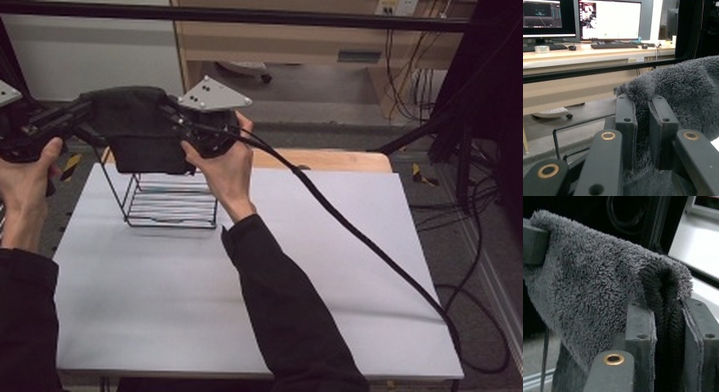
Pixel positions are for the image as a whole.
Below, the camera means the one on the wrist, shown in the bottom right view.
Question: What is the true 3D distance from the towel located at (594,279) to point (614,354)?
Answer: 3.1 inches

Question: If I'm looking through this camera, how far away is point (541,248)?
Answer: 7.1 inches

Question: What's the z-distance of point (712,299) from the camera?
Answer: 56.0 inches

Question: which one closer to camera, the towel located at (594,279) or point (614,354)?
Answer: point (614,354)

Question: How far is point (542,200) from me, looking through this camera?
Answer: 44.1 inches

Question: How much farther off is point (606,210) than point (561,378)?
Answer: 44.6 inches

